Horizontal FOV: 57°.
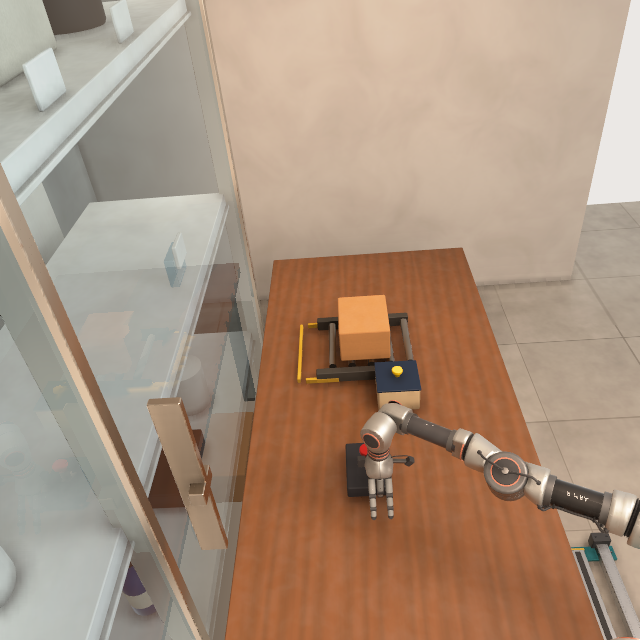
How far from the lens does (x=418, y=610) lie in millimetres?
1444

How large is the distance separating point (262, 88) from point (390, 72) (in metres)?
0.676

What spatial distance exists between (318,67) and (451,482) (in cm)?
224.4

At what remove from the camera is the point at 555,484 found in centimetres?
132.6

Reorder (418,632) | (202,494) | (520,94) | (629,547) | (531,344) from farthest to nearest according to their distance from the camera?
(531,344) > (520,94) > (629,547) > (418,632) > (202,494)

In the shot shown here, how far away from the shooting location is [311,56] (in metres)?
2.990

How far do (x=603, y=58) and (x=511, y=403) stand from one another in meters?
2.084

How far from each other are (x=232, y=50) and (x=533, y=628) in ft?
9.205

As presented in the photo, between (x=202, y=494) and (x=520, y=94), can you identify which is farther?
(x=520, y=94)

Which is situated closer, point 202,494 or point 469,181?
point 202,494

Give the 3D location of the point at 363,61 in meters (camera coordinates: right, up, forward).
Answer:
(0.224, 1.331, 3.003)

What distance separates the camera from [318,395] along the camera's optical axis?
2.060m

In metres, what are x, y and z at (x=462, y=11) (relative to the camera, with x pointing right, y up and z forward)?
(0.698, 1.512, 2.859)

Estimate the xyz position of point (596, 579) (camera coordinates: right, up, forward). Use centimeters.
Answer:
(107.4, -100.8, 226.7)

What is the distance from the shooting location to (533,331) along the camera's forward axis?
3.450 meters

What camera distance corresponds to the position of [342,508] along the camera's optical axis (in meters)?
1.691

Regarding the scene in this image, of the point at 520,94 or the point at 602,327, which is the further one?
the point at 602,327

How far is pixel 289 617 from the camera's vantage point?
145.7 centimetres

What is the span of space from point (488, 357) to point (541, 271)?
189.1cm

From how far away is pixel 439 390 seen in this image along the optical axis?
79.91 inches

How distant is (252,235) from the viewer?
143.10 inches

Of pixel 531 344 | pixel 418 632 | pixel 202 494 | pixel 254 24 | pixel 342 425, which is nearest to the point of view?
pixel 202 494

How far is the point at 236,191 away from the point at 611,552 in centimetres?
209.2
